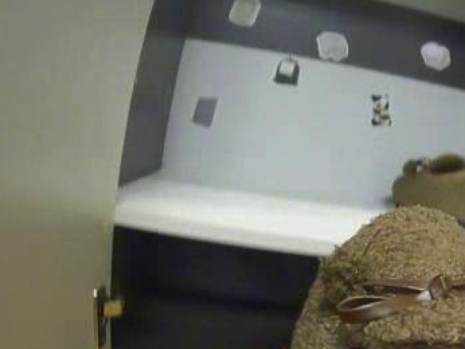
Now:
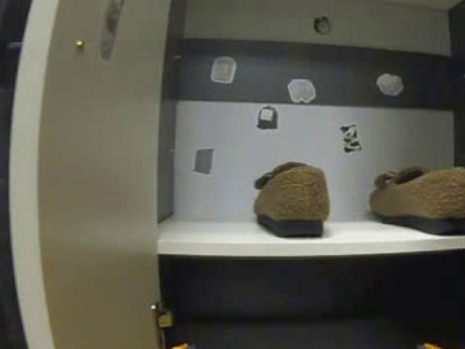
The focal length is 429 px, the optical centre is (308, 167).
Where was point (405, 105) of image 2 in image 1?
[448, 82]
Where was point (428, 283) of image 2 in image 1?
hidden
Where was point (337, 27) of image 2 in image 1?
out of view
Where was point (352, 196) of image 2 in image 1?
[373, 180]
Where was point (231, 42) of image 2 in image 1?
out of view
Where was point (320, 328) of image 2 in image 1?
hidden
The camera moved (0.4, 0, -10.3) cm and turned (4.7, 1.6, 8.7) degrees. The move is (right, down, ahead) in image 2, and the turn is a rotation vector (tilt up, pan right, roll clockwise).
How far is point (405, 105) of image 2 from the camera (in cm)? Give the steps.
In image 1: (448, 82)
Lens distortion: too large to triangulate
Estimated depth ≈ 70.7 cm
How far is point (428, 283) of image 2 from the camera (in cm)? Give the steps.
In image 1: hidden, so can't triangulate
Estimated depth ≈ 69.4 cm
